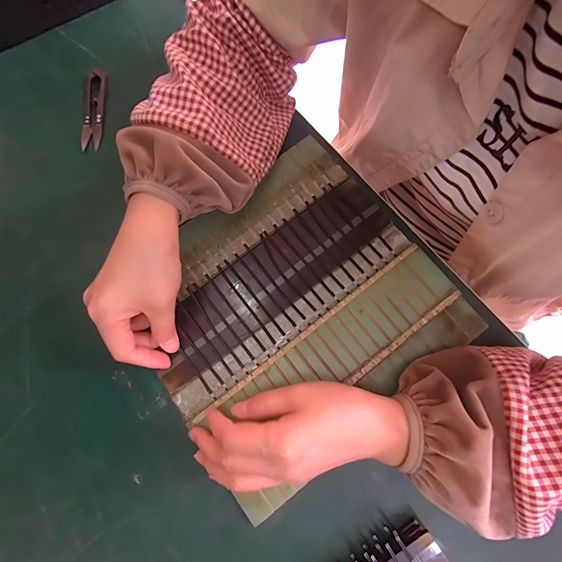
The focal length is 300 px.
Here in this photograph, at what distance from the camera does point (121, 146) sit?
0.740 ft

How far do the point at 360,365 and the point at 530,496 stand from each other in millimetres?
131

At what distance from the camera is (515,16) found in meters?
0.159

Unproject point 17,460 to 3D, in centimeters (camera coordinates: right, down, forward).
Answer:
(-23.5, 16.0, 26.3)

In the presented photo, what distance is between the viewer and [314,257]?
0.293m

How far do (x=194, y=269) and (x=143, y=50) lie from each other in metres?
0.303

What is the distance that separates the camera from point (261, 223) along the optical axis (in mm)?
302

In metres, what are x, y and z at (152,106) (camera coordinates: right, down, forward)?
(-0.103, -0.140, 0.238)

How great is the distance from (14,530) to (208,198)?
325 millimetres

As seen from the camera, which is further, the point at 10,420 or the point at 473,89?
the point at 10,420

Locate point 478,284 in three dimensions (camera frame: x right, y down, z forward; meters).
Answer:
(0.187, 0.004, 0.278)

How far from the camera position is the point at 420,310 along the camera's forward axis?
275mm

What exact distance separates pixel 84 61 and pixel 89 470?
0.451 meters

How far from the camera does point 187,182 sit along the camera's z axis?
22.9cm

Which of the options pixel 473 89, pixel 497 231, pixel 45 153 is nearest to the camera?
pixel 473 89

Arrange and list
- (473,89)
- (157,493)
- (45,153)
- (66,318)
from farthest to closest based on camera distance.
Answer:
(45,153) > (66,318) > (157,493) > (473,89)

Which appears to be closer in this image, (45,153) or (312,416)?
(312,416)

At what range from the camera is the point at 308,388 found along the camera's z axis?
0.742 feet

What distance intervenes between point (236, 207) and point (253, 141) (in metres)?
0.065

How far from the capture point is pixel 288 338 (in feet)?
0.909

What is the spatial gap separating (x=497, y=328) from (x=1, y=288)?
0.480m

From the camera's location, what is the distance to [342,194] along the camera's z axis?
0.307 m

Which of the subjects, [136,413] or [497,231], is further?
[136,413]
